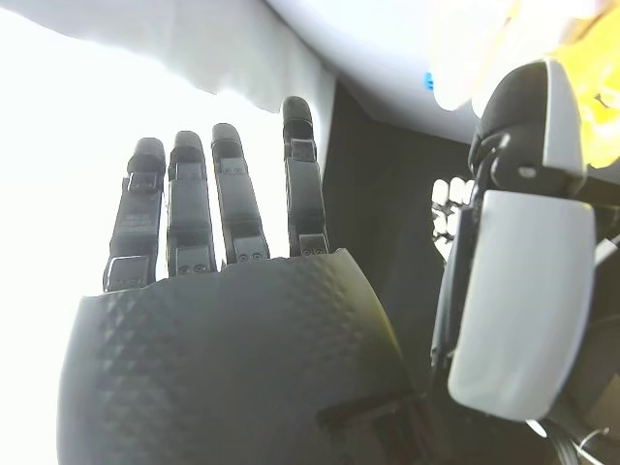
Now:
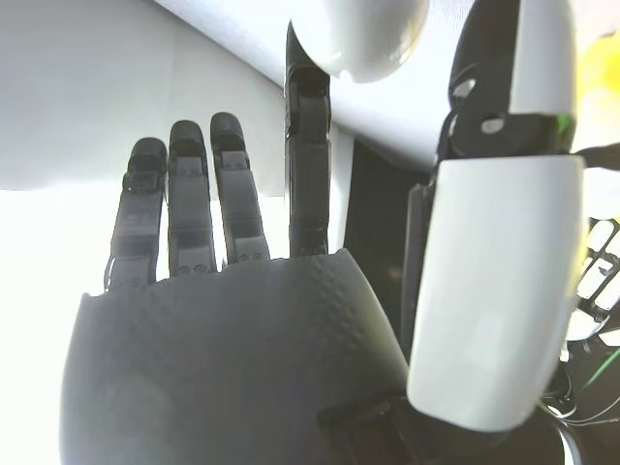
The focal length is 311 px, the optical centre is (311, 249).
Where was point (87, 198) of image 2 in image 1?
[120, 72]
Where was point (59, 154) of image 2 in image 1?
[101, 29]
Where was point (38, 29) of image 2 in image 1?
out of view
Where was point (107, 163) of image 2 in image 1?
[137, 47]
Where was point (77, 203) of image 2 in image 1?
[111, 75]
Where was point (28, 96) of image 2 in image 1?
out of view
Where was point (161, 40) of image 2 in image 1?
out of view
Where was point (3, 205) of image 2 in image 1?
[55, 59]
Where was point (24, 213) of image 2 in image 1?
[71, 71]
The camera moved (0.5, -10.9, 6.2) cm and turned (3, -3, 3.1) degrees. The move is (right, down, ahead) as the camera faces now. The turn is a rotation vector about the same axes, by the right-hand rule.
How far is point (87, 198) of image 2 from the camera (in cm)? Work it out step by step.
Same point in image 1: (120, 72)
Lens distortion: too large to triangulate
Estimated depth ≈ 25.6 cm
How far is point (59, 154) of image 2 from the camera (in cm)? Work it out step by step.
Same point in image 1: (101, 29)
Lens distortion: too large to triangulate
Estimated depth ≈ 23.7 cm
